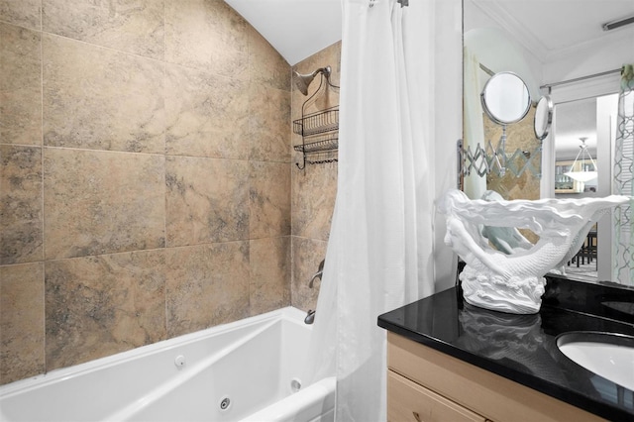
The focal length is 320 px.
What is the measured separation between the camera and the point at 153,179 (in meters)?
1.60

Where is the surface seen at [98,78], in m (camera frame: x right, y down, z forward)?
(-0.99, -0.60, 1.44)

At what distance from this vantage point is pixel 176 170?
167 cm

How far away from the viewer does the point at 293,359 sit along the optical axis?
1.94 meters

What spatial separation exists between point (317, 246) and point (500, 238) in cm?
111

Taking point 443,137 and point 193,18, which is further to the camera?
point 193,18

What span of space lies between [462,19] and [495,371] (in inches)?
47.1

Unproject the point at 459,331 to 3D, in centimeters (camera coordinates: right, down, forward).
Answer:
(36, 30, 79)

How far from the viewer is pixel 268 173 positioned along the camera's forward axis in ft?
6.73

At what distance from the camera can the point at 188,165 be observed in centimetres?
171

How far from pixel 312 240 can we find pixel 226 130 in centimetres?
85

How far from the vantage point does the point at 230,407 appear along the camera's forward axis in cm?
171

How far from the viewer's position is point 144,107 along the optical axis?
1561mm

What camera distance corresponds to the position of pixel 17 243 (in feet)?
4.20

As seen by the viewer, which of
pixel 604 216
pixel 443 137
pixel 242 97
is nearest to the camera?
pixel 604 216

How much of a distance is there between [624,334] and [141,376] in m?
1.85

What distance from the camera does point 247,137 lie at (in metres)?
1.93

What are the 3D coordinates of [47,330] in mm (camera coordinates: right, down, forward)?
(-1152, 509, 1350)

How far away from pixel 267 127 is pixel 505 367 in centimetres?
178

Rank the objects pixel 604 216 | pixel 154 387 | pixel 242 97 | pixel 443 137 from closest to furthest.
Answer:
pixel 604 216, pixel 443 137, pixel 154 387, pixel 242 97

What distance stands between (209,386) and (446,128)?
171 centimetres

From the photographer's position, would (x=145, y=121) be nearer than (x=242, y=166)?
Yes

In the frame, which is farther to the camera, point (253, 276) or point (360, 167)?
point (253, 276)
